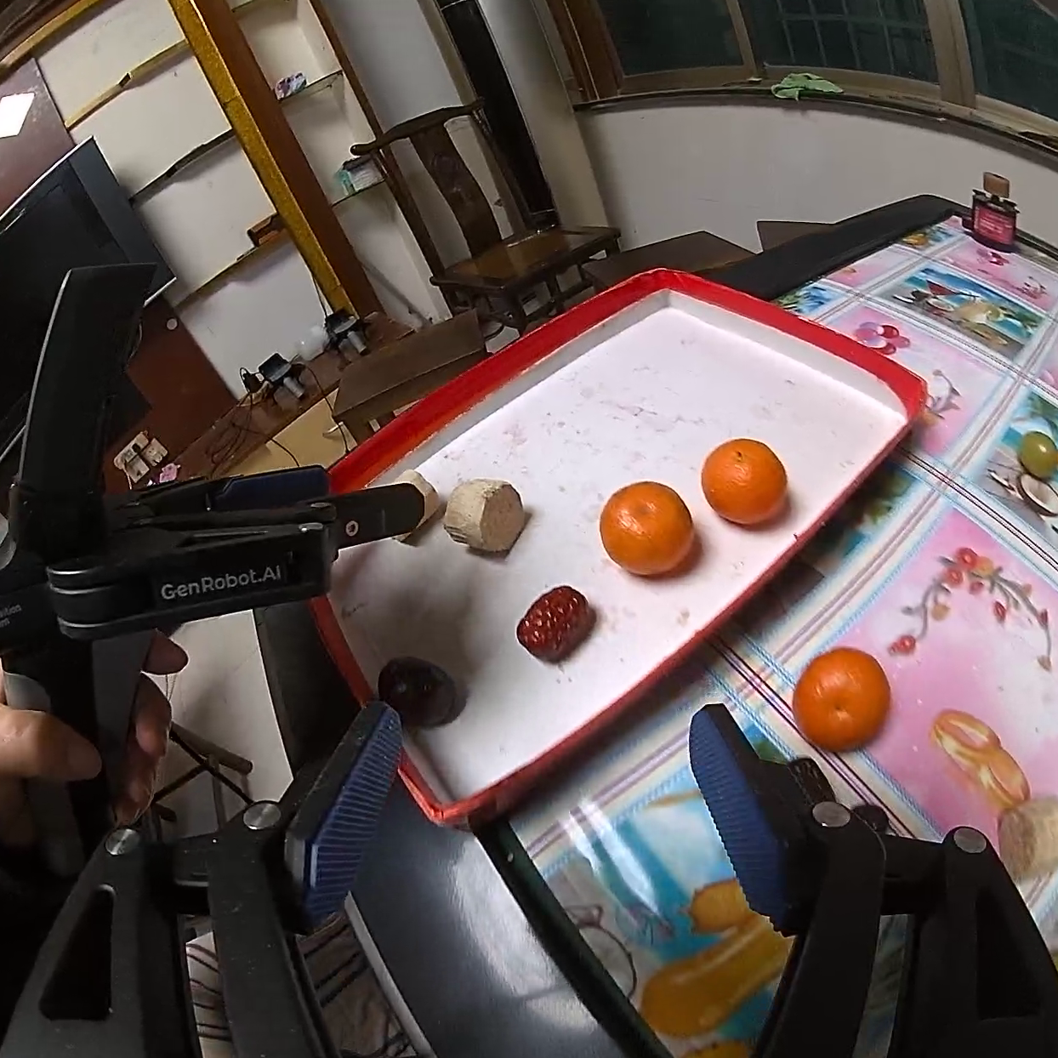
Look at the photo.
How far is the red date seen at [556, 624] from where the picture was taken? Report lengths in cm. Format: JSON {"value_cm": 19.2}
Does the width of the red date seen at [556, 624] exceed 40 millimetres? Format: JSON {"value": false}
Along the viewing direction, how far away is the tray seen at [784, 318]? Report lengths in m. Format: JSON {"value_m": 0.258}
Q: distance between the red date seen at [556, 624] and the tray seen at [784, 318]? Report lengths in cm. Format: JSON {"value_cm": 22.8}
